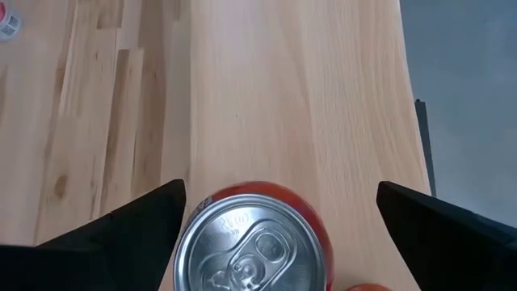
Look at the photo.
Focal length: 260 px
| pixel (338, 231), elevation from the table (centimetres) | 0.0 |
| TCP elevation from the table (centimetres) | 10.9 |
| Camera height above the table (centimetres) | 22.0 |
